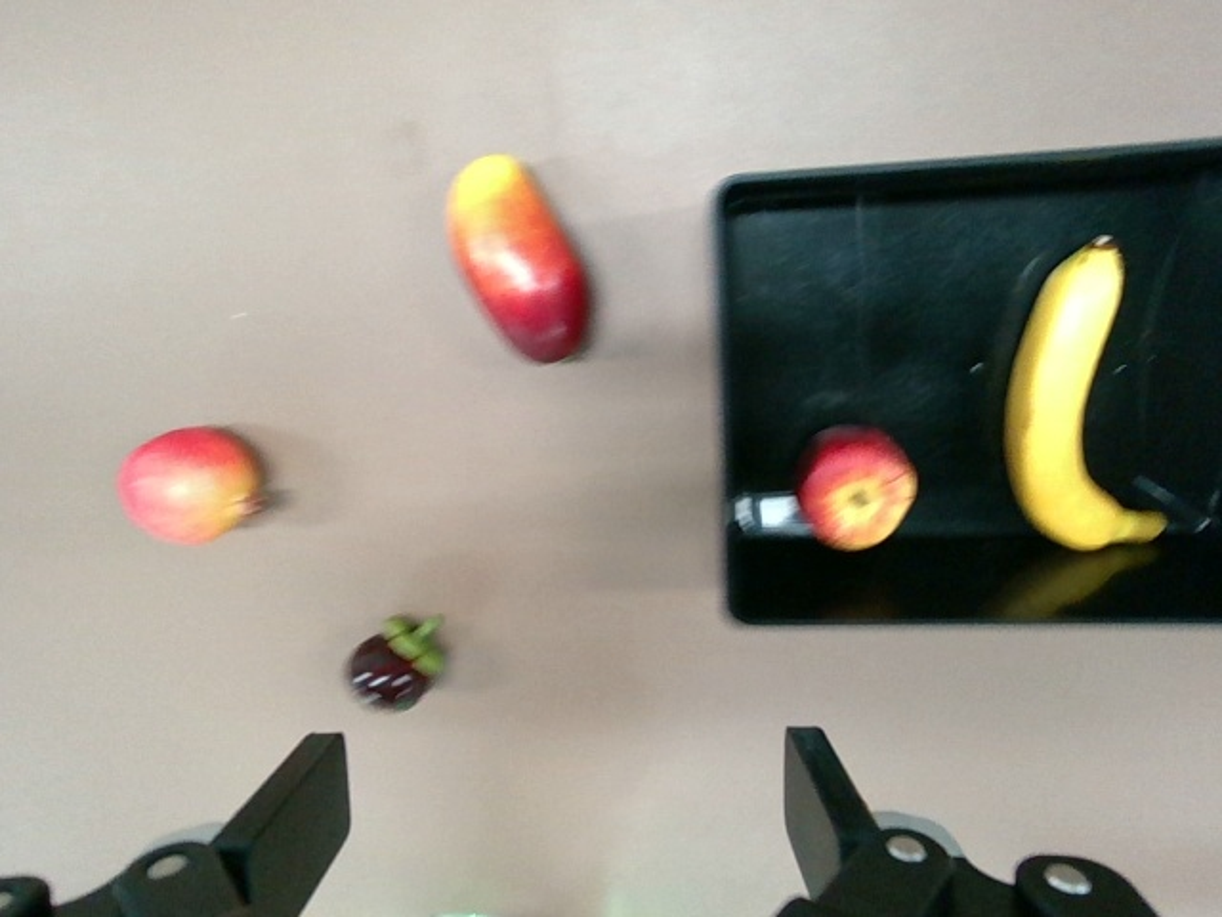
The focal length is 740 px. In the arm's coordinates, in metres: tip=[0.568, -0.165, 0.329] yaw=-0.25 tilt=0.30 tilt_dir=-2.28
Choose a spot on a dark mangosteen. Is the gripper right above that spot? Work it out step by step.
Dark mangosteen: pixel (392, 661)
Spot straight below the gripper: (670, 383)
Gap right in the image ≈ -0.192 m
Gap up in the image ≈ -0.194 m
Image right, in the arm's axes = (cos(yaw), sin(yaw)) = (cos(-0.25), sin(-0.25)) = (0.969, -0.247)
Image up, in the arm's axes = (-sin(yaw), cos(yaw)) = (0.247, 0.969)
Move = gap right * image right + gap up * image up = -0.192 * (0.969, -0.247) + (-0.194) * (0.247, 0.969) = (-0.234, -0.141) m
New position = tip + move = (0.568, -0.165) + (-0.234, -0.141) = (0.334, -0.306) m
Distance to move = sqrt((-0.234)^2 + (-0.141)^2) = 0.273 m
Lined up (within 0.02 m)? 0.273 >= 0.02, so no
